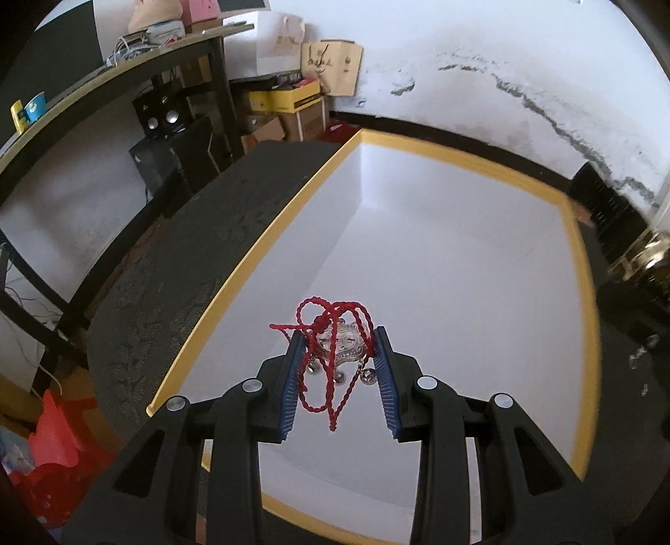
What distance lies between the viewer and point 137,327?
0.797 feet

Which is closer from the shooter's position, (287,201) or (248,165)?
(287,201)

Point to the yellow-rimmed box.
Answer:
(235, 268)

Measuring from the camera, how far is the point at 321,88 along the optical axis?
111.8 centimetres

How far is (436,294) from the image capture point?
0.252 m

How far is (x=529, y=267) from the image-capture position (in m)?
0.256

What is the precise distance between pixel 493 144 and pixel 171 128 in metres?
1.632

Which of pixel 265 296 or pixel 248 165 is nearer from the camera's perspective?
pixel 265 296

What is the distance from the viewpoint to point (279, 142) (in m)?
0.481

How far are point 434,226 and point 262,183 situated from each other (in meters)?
0.271

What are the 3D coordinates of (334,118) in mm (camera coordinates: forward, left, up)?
(1499, 9, 1024)

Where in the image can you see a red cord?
[327,377]

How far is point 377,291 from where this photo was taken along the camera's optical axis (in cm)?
25.9

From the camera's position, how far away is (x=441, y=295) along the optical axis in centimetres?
25.1

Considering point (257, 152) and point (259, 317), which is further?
point (257, 152)

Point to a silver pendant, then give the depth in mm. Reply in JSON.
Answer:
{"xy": [341, 348], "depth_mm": 116}

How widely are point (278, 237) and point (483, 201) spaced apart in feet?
0.738

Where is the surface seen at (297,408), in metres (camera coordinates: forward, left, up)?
(0.193, 0.032, -0.115)

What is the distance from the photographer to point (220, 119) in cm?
80.8

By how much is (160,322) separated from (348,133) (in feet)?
4.442
